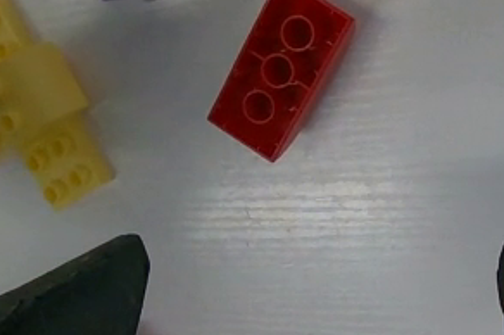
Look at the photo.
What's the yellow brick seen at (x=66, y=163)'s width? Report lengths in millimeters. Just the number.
30

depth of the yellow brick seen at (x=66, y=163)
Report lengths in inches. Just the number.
12

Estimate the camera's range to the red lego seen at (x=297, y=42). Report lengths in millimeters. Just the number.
253

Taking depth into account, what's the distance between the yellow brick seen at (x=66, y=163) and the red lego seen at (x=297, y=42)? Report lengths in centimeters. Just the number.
12

